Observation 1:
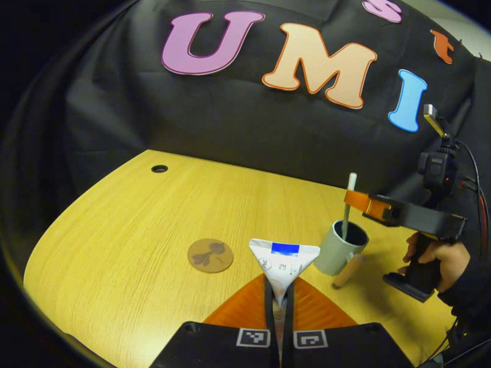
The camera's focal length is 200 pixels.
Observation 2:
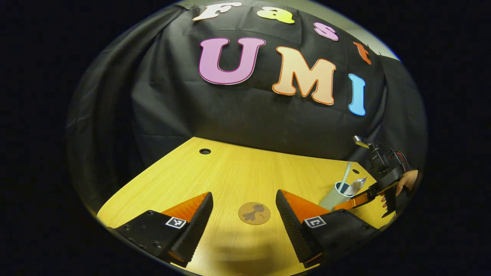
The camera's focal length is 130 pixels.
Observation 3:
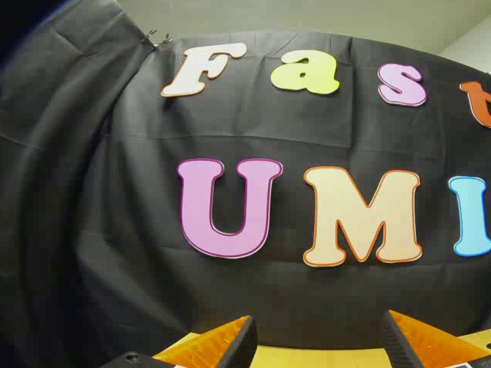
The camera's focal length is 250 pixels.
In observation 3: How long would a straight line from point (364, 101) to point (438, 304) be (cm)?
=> Roughly 79.5 cm.
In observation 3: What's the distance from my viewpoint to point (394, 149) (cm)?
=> Roughly 63.1 cm.
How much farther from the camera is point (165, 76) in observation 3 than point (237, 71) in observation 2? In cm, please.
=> 45.7 cm.
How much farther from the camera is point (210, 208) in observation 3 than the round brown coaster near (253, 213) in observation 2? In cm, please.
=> 44.1 cm.
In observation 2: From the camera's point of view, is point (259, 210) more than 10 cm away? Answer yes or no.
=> Yes.
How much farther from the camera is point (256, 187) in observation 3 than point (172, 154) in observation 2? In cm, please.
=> 22.1 cm.
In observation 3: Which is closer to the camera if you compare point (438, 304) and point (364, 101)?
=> Point (438, 304).
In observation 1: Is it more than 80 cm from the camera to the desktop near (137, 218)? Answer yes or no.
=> No.
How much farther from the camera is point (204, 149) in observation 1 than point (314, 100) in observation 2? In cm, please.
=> 16.9 cm.
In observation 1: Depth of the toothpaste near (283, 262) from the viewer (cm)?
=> Roughly 12.5 cm.
